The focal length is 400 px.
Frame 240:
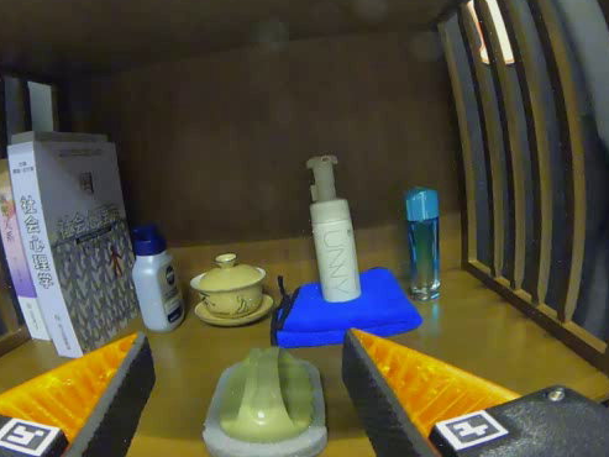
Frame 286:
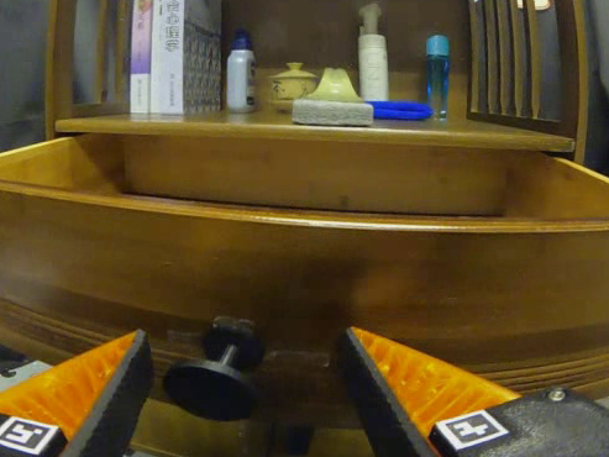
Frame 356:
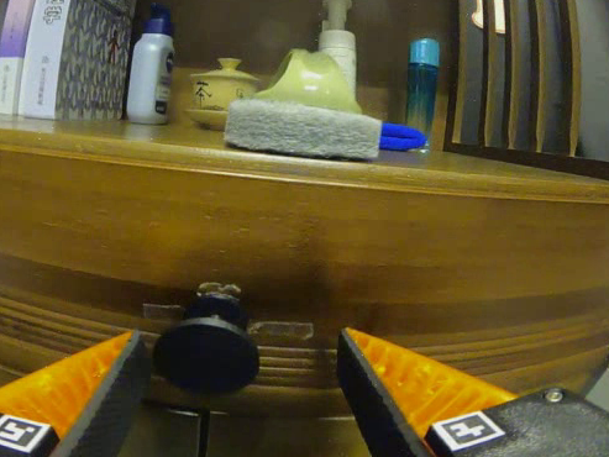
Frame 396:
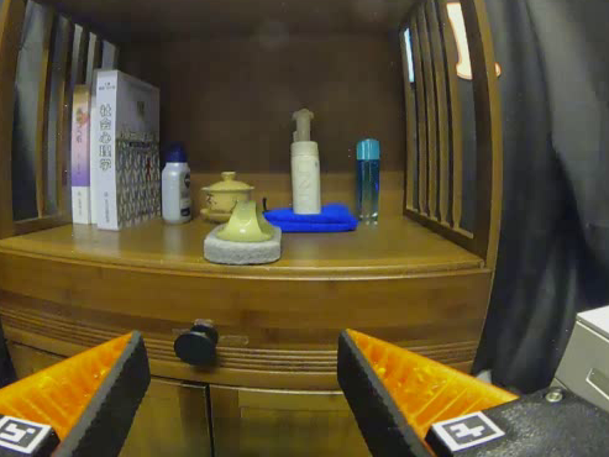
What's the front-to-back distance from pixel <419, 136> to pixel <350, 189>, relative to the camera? 12.4 cm
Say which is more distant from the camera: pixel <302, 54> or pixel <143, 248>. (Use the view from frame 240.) pixel <302, 54>
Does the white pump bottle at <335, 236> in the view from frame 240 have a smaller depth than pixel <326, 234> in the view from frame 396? yes
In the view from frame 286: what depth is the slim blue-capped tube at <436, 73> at 52.1 cm
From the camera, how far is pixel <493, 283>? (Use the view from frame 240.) 41.4 cm
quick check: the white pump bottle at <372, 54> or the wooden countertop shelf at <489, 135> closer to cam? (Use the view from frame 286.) the wooden countertop shelf
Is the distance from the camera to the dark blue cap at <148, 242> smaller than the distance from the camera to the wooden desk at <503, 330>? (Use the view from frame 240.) no
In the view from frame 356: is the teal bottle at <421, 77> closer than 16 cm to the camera no
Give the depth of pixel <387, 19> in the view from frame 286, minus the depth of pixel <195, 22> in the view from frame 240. 23.9 cm
